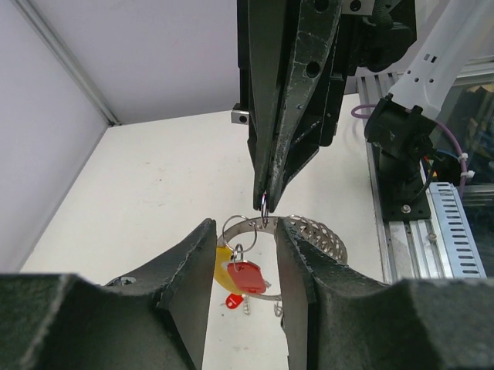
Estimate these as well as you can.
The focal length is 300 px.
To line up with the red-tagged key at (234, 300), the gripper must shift left.
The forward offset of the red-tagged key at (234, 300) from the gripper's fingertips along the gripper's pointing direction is 8 centimetres.
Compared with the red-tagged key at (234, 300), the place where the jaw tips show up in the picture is higher.
